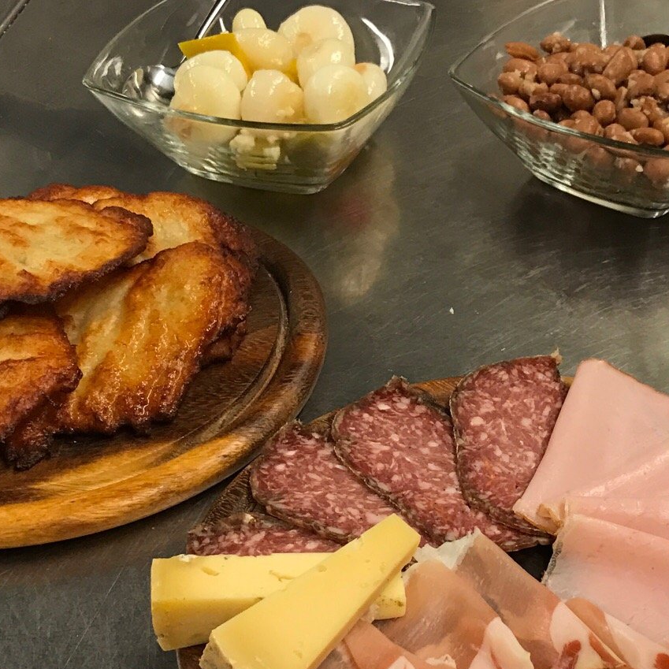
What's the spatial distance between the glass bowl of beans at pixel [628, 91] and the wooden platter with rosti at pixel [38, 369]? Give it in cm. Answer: ~33.6 centimeters
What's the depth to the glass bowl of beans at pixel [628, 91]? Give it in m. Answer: The glass bowl of beans at pixel [628, 91] sits about 0.830 meters away.
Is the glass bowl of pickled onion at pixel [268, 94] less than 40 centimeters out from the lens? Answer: No.
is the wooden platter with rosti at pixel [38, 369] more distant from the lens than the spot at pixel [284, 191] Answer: No.
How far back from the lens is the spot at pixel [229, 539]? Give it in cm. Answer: Depth: 69.0 centimeters.
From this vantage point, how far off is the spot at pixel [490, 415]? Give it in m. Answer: Estimated at 0.733 meters.
